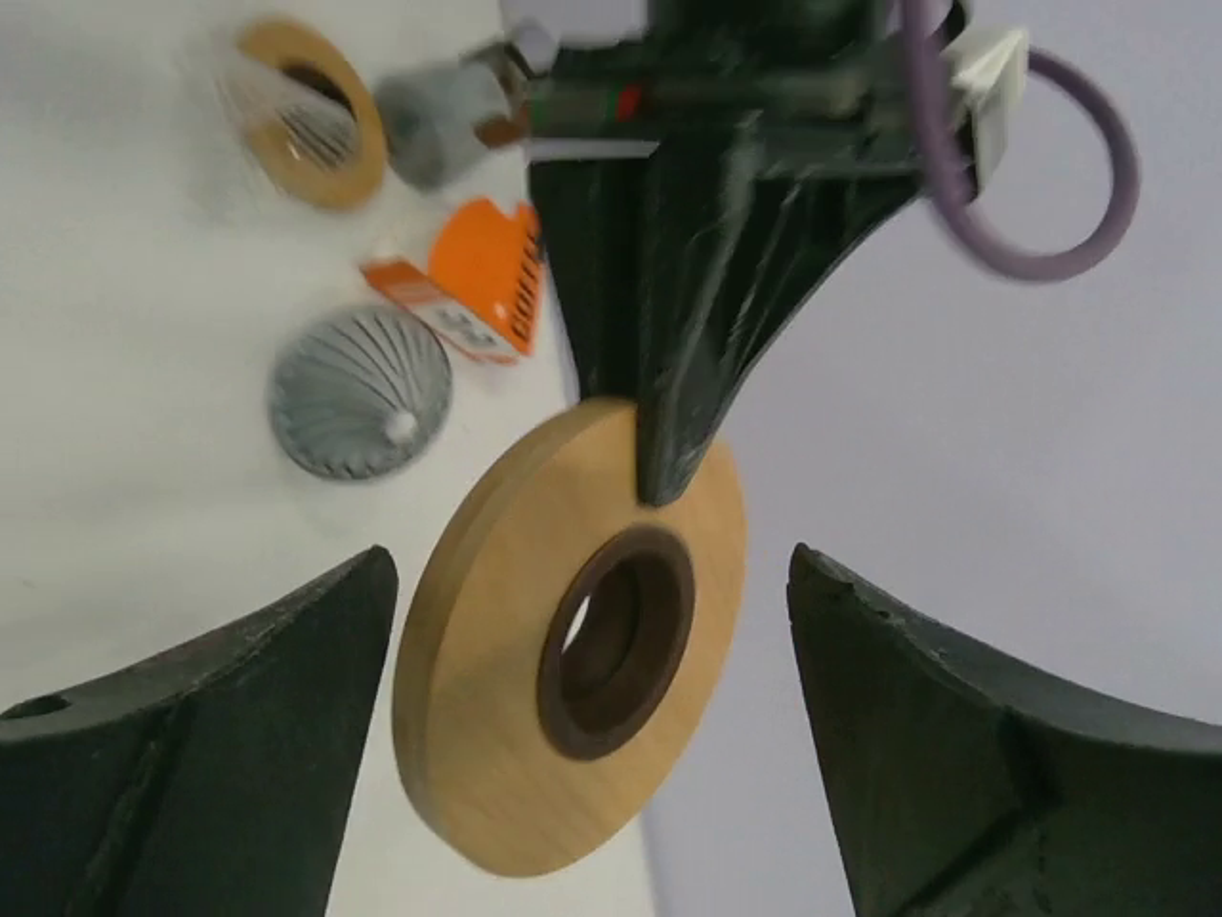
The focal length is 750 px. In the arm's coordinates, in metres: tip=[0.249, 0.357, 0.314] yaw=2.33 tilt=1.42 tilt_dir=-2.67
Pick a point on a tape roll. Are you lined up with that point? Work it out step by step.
Tape roll: pixel (537, 740)
Going straight down, the gripper lands at: (548, 571)
Offset right in the picture ~ 0.018 m
Offset up in the picture ~ -0.032 m
Picture right, in the arm's axes = (cos(yaw), sin(yaw)) = (cos(2.33), sin(2.33)) = (-0.688, 0.725)
Picture up, in the arm's axes = (-sin(yaw), cos(yaw)) = (-0.725, -0.688)
Move = offset right * picture right + offset up * picture up = 0.018 * (-0.688, 0.725) + (-0.032) * (-0.725, -0.688) = (0.011, 0.035) m
Target = tip + move = (0.249, 0.357) + (0.011, 0.035) = (0.260, 0.392) m
Length of the move = sqrt(0.011**2 + 0.035**2) = 0.037 m
Lined up (within 0.02 m)? 0.037 >= 0.02, so no
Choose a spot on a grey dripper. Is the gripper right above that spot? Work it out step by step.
Grey dripper: pixel (363, 386)
Going straight down, the gripper lands at: (548, 571)
Offset right in the picture ~ 0.192 m (measured parallel to the ground, though from here the point appears left of the landing spot)
Offset up in the picture ~ 0.195 m
Picture right, in the arm's axes = (cos(yaw), sin(yaw)) = (cos(2.33), sin(2.33)) = (-0.688, 0.725)
Picture up, in the arm's axes = (-sin(yaw), cos(yaw)) = (-0.725, -0.688)
Move = offset right * picture right + offset up * picture up = 0.192 * (-0.688, 0.725) + 0.195 * (-0.725, -0.688) = (-0.273, 0.005) m
Target = tip + move = (0.249, 0.357) + (-0.273, 0.005) = (-0.024, 0.362) m
Length of the move = sqrt((-0.273)**2 + 0.005**2) = 0.273 m
Lined up (within 0.02 m)? 0.273 >= 0.02, so no
